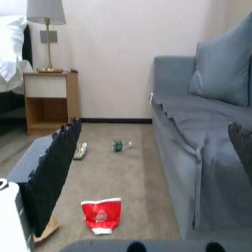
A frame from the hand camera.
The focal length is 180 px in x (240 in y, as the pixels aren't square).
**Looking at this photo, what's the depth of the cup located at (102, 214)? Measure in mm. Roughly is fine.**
~742 mm

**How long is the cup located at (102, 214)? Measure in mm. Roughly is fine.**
~152 mm

